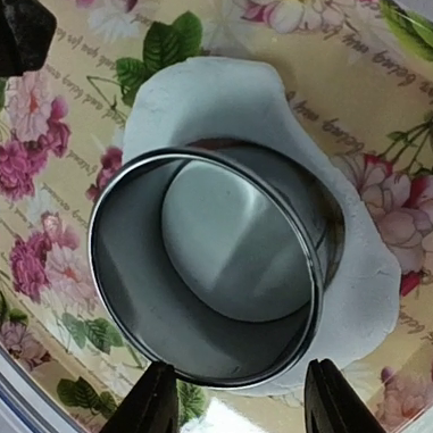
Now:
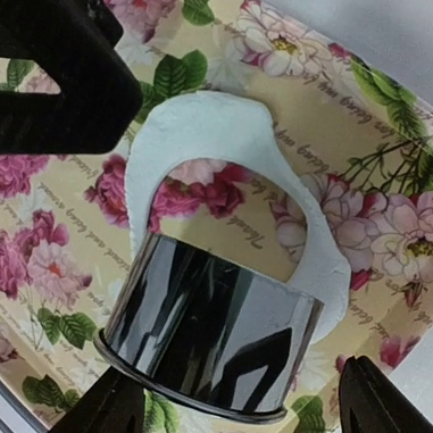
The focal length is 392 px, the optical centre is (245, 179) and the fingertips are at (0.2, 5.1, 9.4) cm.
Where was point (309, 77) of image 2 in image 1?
[330, 30]
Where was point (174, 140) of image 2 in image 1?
[169, 122]
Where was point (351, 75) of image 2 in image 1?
[383, 23]
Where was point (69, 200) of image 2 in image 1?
[73, 201]
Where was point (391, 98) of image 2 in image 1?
out of view
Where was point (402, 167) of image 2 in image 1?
out of view
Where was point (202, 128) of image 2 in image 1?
[199, 104]
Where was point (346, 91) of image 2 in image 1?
[379, 45]
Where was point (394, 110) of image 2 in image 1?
out of view
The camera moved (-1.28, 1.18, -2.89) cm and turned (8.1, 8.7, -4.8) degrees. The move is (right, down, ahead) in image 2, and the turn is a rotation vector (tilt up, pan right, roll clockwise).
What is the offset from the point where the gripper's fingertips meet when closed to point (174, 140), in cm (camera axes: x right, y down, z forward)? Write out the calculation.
In image 1: (169, 122)
Lens distortion: small
Corrected for the turn = (169, 122) rotated by (-8.1, -8.7, 4.8) degrees = (109, 168)
Parallax in x = 109 − 174 = -65 px
Pixels from centre = 109 − 245 = -136 px
Depth = (focal length × move right − pixels from centre × move ahead) / parallax = (392 × (-1.28) − (-136) × (-2.89)) / (-65) = (-501.76 − 393.04) / (-65) = -894.8 / (-65) = 13.8 cm
Right of the camera = (x − centre x) × depth / focal length = (174 − 245) × 13.8 / 392 = -2.5 cm
Down from the camera = (y − centre y) × depth / focal length = (140 − 179) × 13.8 / 392 = -1.4 cm
From the fingertips = (right, down, depth) − fingertips = (-2.5, -1.4, 13.8) − (0.2, 5.1, 9.4) = (-2.7, -6.5, 4.4) cm
Would the fingertips close on that exact spot? no
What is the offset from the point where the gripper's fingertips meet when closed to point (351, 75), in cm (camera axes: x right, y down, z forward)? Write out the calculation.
In image 1: (383, 23)
Lens distortion: too large to triangulate
Estimated depth ≈ 12.3 cm
Right of the camera ≈ 3.5 cm
Down from the camera ≈ -3.4 cm
From the fingertips = (right, down, depth) − fingertips = (3.5, -3.4, 12.3) − (0.2, 5.1, 9.4) = (3.3, -8.5, 2.9) cm
Would the fingertips close on that exact spot? no
